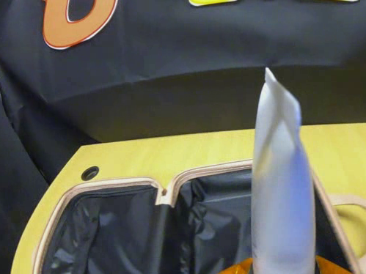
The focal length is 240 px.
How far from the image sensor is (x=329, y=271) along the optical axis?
0.09 m

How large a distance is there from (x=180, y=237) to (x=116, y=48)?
467 mm

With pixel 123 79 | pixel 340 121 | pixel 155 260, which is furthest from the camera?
pixel 123 79

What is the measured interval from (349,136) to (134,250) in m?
0.49

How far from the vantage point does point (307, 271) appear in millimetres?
80

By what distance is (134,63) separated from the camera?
51.1 cm

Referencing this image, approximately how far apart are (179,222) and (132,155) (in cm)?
33.1

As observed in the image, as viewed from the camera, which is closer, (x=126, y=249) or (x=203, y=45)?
(x=126, y=249)

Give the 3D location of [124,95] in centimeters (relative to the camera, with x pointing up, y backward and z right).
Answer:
(11.4, -56.2, -15.2)

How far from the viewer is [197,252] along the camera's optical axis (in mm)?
268

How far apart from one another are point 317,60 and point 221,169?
1.012 ft

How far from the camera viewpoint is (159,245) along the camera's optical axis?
0.24 m

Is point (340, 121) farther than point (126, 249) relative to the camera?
Yes

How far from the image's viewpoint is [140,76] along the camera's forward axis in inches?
20.53

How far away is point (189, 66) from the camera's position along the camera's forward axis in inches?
18.79

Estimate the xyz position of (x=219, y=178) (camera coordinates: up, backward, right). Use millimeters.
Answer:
(-70, -340, 52)

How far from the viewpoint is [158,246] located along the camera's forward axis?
9.38 inches

